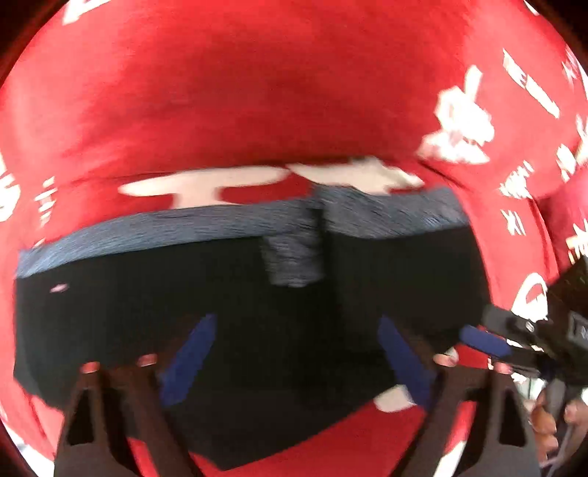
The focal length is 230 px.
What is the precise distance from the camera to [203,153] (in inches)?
7.71

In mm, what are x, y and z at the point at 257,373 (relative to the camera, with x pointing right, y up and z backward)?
(-29, -93, -151)

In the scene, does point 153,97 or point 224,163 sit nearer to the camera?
point 153,97

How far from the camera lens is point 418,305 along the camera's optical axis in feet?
0.649

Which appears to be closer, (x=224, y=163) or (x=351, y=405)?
(x=351, y=405)

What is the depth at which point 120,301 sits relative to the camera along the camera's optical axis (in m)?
0.144

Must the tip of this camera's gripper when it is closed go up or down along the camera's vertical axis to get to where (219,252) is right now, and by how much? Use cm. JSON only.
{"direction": "up", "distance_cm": 3.2}

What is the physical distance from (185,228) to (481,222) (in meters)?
0.471

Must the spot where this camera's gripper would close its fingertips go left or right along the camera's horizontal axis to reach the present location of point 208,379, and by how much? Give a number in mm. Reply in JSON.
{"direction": "left", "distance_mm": 65}

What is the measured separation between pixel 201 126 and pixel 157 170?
70 millimetres

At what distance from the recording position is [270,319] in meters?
0.167

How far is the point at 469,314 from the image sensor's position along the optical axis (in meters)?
0.210

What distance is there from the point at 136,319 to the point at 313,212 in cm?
17.9

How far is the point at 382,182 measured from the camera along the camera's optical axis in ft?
0.818

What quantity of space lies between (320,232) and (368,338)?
10.2 centimetres

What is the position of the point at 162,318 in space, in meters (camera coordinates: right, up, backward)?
(-0.103, -0.053, -0.149)

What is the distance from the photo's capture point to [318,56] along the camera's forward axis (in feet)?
0.426

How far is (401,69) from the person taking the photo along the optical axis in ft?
0.485

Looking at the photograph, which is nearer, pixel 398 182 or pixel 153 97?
pixel 153 97

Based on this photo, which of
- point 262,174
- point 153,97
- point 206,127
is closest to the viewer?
point 153,97

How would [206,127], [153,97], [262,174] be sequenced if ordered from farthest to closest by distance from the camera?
[262,174]
[206,127]
[153,97]

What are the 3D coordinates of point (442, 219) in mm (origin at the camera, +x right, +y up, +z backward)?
(184, 38, -242)

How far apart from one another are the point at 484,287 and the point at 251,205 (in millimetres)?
315

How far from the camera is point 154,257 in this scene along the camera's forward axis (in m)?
0.162

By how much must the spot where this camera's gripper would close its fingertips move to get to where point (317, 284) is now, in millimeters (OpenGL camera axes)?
(18, 6, -53)

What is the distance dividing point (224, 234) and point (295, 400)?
0.145 m

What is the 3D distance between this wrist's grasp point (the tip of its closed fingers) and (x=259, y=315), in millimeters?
47
